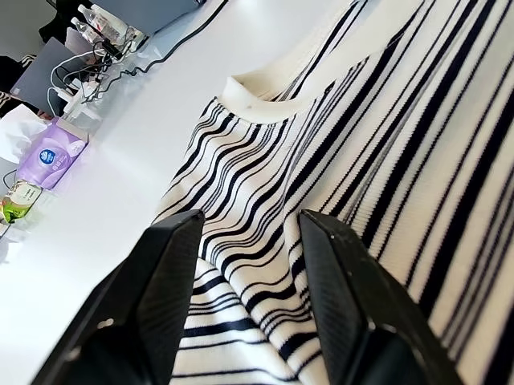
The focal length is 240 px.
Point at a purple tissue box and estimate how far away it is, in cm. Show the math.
Location: (52, 154)
Edges: (30, 182), (73, 127)
Span in pixels = sqrt((73 - 30)^2 + (182 - 127)^2) = 70 px
Physical span: about 14.6 cm
Depth = focal length * physical span / span in pixels = 240 * 14.6 / 70 = 50.1 cm
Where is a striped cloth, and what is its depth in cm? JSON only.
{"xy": [400, 152], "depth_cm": 9.6}
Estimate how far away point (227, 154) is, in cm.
18.0
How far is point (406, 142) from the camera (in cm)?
9.6
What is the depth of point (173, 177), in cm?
20.8
